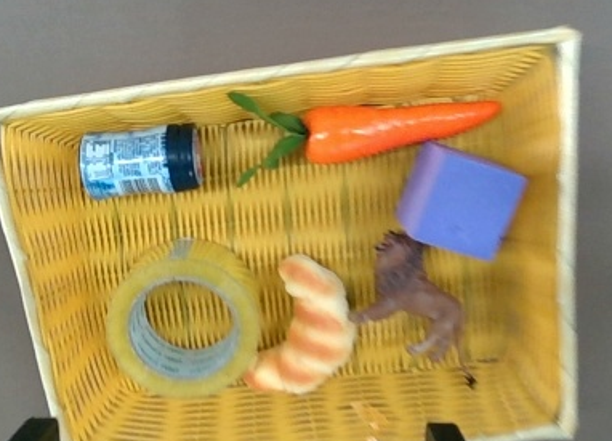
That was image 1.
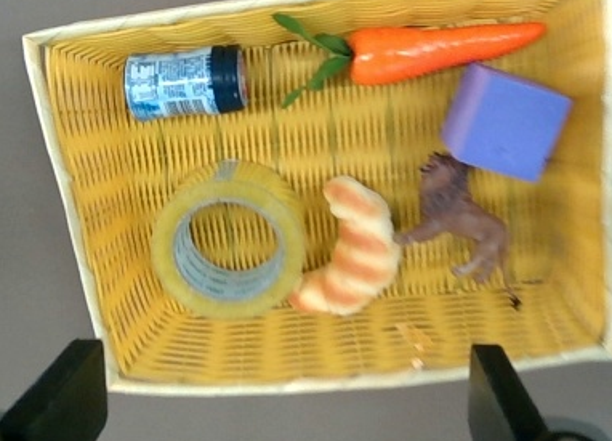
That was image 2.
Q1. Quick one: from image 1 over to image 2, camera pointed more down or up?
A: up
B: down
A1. B

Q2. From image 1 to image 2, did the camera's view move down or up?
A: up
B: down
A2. B

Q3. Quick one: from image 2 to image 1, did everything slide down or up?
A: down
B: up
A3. A

